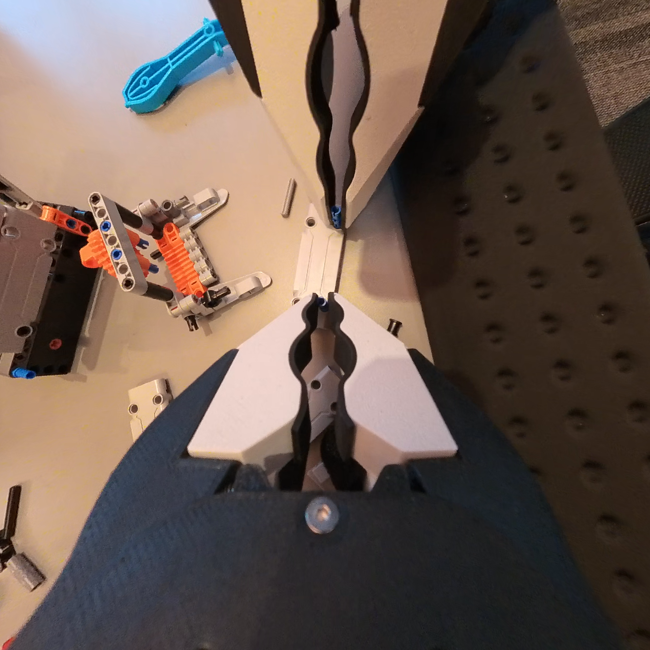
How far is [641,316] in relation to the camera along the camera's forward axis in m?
0.120

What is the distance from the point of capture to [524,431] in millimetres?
122

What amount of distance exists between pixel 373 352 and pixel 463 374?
2.57 inches

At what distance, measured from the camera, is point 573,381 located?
121mm

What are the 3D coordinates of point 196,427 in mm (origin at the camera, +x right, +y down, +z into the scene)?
(-32, 26, 69)

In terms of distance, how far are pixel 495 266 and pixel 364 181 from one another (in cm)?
7.4

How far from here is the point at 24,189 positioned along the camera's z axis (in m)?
0.202

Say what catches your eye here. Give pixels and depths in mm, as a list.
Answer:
- table (88, 158): 196 mm
- grey panel (318, 260): 159 mm

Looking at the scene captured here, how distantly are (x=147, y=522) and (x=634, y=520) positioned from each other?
17.7 cm

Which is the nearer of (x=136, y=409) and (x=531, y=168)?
(x=531, y=168)

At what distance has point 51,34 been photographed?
8.35 inches

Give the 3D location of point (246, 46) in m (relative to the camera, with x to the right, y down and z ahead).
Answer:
(-0.026, -0.094, 0.091)

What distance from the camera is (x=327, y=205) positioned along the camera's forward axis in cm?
13.7

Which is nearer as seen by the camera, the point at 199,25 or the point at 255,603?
the point at 255,603

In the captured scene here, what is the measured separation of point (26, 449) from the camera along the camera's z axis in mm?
181

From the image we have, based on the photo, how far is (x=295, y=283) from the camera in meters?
0.160

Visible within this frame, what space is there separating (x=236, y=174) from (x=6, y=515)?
0.262 m

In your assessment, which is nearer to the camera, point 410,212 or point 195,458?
point 195,458
